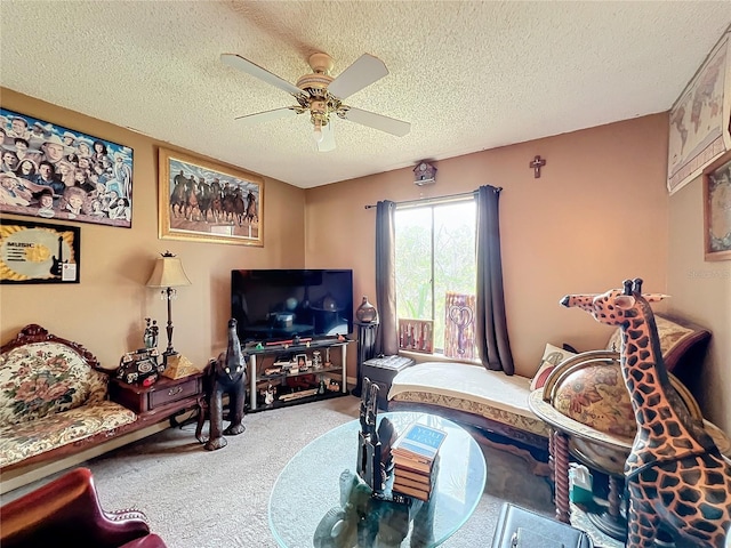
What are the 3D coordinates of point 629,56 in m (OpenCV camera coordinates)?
(1.37, -1.13, 1.55)

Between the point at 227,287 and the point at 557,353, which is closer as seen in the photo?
the point at 557,353

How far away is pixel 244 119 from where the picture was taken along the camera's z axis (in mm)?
1809

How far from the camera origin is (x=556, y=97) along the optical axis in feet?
6.37

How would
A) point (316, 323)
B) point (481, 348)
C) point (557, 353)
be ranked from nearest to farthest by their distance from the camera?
point (557, 353), point (481, 348), point (316, 323)

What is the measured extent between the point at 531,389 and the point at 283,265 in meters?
2.92

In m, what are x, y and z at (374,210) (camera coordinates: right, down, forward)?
(0.10, -0.75, 3.55)

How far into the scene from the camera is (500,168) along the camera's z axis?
2812 mm

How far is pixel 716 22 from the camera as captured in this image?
1.32 metres

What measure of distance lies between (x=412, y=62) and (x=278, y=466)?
2.70 m

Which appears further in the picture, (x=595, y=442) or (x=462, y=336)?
(x=462, y=336)

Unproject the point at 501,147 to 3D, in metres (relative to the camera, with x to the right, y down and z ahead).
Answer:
(1.28, -1.18, 2.80)

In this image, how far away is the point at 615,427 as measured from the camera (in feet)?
4.23

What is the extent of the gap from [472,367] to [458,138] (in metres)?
2.08

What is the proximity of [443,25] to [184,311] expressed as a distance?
293 cm

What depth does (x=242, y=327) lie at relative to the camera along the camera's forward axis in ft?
9.88

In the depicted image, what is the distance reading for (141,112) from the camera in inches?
83.2

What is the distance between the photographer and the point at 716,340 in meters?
1.49

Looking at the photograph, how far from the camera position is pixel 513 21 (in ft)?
4.34

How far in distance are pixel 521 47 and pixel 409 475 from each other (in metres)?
2.07

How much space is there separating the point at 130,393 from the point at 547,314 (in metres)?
3.33

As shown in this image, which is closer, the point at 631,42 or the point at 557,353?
the point at 631,42

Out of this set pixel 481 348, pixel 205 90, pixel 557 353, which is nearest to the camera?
pixel 205 90
